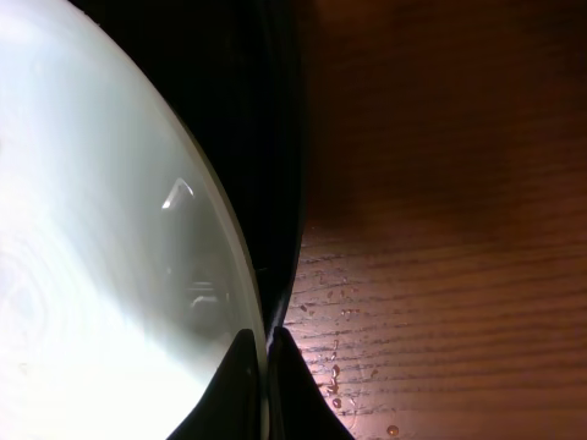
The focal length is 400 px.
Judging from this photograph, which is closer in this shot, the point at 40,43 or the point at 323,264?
the point at 40,43

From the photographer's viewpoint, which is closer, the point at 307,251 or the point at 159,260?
the point at 159,260

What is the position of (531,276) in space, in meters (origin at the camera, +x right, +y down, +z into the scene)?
(0.078, 0.019, 0.138)

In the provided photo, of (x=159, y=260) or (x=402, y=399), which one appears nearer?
(x=159, y=260)

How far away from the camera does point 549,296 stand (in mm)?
139

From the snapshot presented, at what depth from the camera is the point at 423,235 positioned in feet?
0.450

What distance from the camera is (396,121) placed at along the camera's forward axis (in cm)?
13.2

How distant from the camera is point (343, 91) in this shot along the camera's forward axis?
13.1cm

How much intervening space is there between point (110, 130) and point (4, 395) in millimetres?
95

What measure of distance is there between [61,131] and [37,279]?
45 millimetres

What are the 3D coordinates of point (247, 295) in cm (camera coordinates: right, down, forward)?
(-1.2, 1.9, 9.8)

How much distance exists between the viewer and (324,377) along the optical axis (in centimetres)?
14.5

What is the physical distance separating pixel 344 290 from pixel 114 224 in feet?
0.259

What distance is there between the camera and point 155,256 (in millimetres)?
102

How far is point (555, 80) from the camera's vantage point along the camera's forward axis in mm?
129

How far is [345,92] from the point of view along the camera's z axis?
0.429ft

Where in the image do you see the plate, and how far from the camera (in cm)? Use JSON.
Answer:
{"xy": [55, 220], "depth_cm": 10.6}
